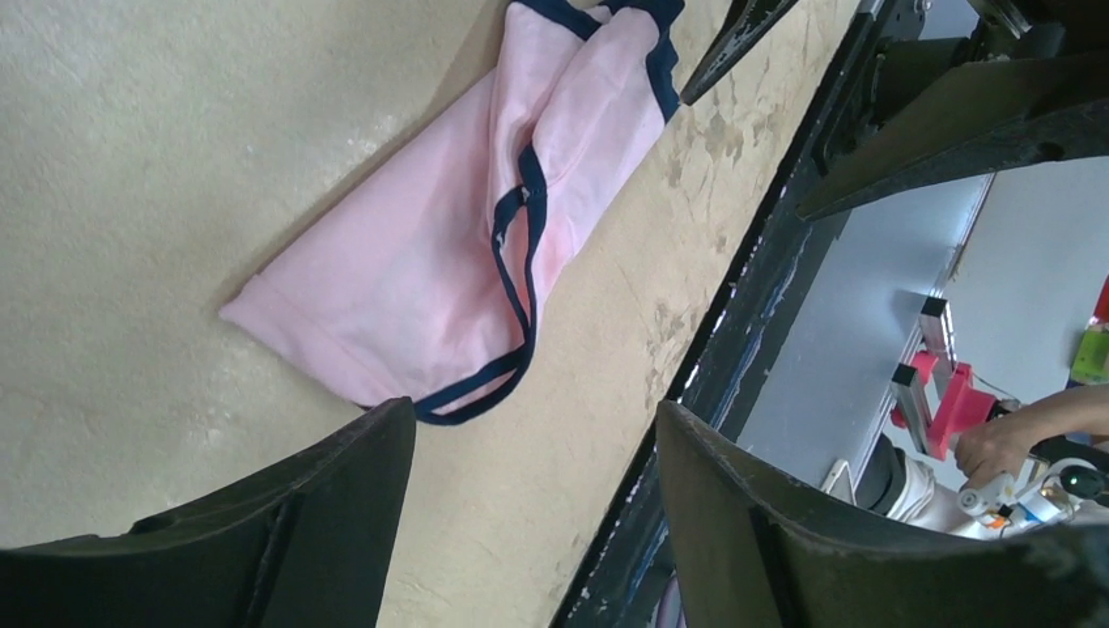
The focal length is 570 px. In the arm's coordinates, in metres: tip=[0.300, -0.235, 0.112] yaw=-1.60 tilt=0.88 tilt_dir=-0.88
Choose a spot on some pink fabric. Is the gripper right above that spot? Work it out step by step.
Pink fabric: pixel (379, 306)
Going straight down, the gripper lands at: (369, 320)
Offset right in the picture ≈ 0.005 m
Offset up in the picture ≈ 0.005 m
Picture right, in the arm's axes = (cos(yaw), sin(yaw)) = (cos(-1.60), sin(-1.60)) = (-0.029, -1.000)
Picture up, in the arm's axes = (-sin(yaw), cos(yaw)) = (1.000, -0.029)
Move = offset right × picture right + offset up × picture up = 0.005 × (-0.029, -1.000) + 0.005 × (1.000, -0.029) = (0.005, -0.005) m
Goal = tip + move = (0.300, -0.235) + (0.005, -0.005) = (0.305, -0.240) m
Length of the move = √(0.005² + (-0.005)²) = 0.007 m
Lined up (within 0.02 m)? 0.007 < 0.02, so yes
